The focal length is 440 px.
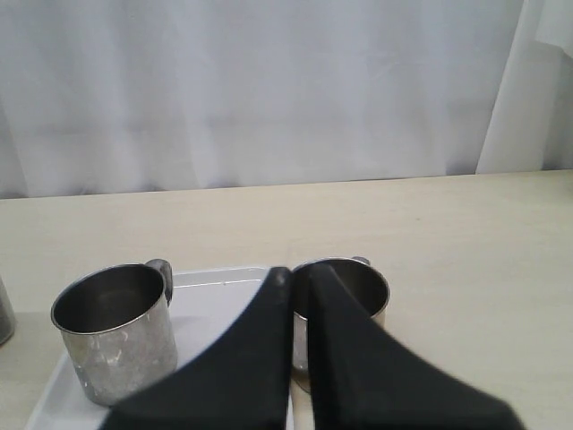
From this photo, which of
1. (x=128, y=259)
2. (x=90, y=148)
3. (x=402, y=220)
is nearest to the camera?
(x=128, y=259)

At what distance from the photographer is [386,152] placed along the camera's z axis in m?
0.729

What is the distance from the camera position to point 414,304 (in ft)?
1.494

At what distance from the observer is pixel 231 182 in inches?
29.29

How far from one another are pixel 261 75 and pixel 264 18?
79 millimetres

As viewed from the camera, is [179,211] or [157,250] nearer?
[157,250]

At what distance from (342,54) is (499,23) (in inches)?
8.93

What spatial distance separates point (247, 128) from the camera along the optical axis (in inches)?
27.48

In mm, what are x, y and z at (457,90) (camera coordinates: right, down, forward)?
(265, -165, 683)

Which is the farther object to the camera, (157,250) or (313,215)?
(313,215)

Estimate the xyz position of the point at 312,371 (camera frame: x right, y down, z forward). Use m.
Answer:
(0.006, 0.040, 0.103)

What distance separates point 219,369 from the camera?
0.066m

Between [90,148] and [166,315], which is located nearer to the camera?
[166,315]

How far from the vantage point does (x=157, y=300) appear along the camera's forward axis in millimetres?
351

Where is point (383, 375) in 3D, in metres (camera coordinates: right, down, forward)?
(0.014, 0.026, 0.064)

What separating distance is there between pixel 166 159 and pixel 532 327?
552 mm

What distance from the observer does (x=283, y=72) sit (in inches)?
25.87

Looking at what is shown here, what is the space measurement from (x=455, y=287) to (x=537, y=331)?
8.7 centimetres

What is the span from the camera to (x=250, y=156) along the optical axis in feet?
2.370

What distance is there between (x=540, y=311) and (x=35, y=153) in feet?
2.379

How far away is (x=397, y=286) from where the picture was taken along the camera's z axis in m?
0.484

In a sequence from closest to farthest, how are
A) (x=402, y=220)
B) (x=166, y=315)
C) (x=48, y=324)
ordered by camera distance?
1. (x=166, y=315)
2. (x=48, y=324)
3. (x=402, y=220)

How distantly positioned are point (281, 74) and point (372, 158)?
205mm
